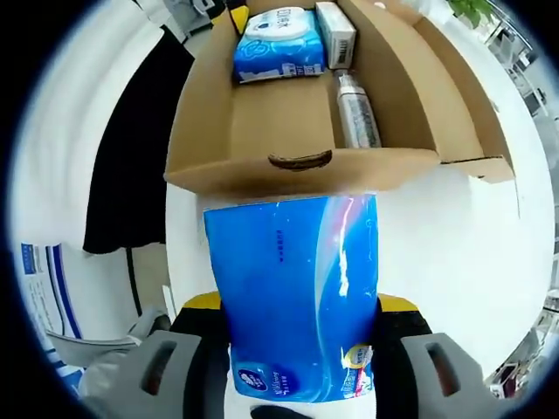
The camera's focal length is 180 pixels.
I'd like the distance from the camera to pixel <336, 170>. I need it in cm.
about 9.8 centimetres

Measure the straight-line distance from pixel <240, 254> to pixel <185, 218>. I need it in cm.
about 14.3 centimetres

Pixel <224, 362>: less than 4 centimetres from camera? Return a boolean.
false

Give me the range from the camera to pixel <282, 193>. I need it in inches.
about 6.2 inches

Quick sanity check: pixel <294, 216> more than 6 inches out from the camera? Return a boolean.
false

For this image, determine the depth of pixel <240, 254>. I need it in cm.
about 7.6 centimetres

